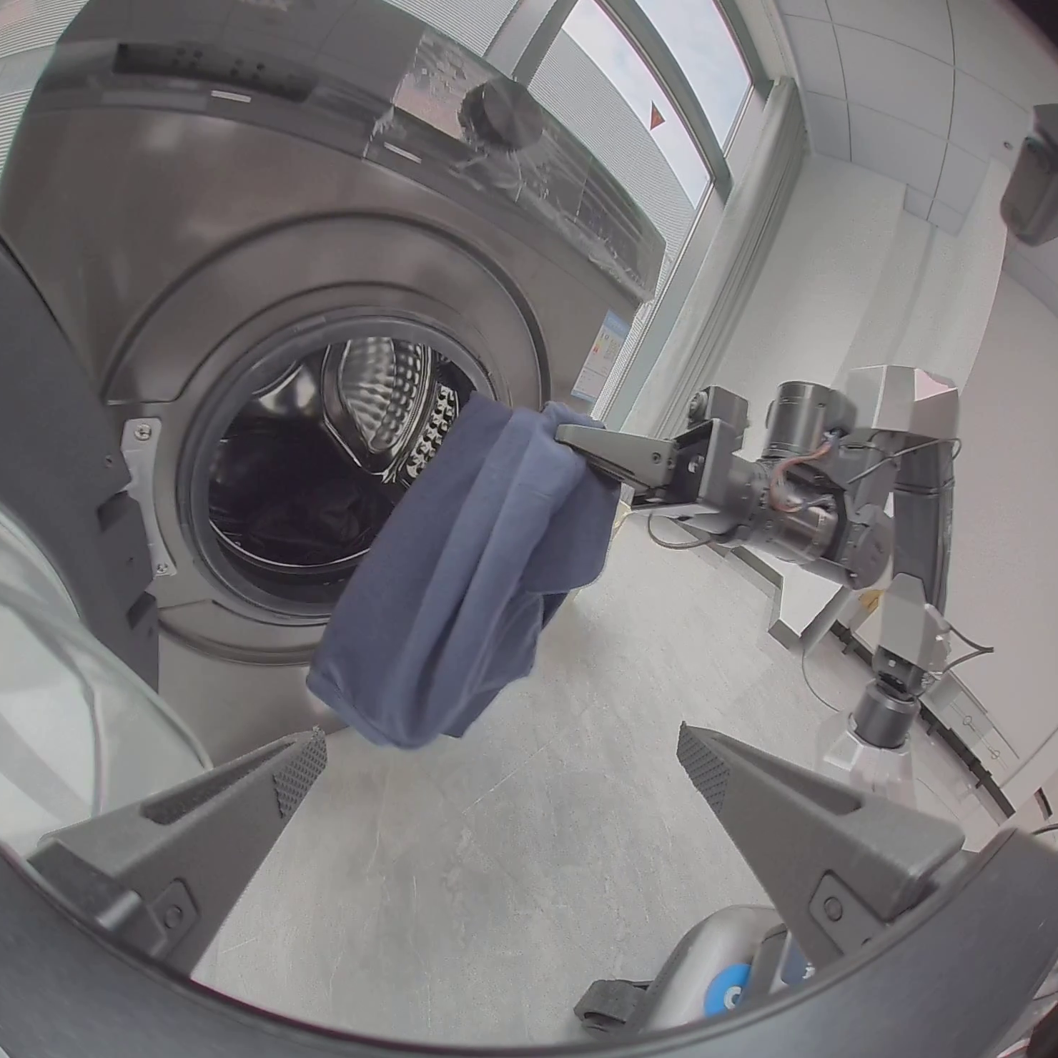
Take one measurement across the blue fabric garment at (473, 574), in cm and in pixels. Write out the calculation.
Actual span ≈ 13.7 cm
Edges: (389, 517), (544, 623)
Apparent span = √((544 - 389)² + (623 - 517)²) = 188 px
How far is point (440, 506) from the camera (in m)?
0.25
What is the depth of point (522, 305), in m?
0.30
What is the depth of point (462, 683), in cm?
23.4
